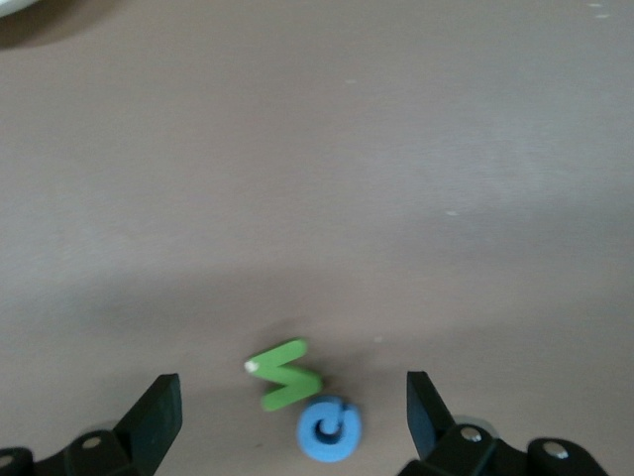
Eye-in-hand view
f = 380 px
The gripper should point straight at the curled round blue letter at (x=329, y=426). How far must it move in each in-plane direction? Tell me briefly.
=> Approximately 16 millimetres to the right and 40 millimetres down.
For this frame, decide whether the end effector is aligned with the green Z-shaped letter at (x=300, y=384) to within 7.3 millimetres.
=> No.
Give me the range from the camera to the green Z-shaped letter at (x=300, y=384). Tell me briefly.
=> Somewhere near 196 millimetres.
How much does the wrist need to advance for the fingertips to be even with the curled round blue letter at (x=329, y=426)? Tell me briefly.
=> Estimated 28 millimetres.
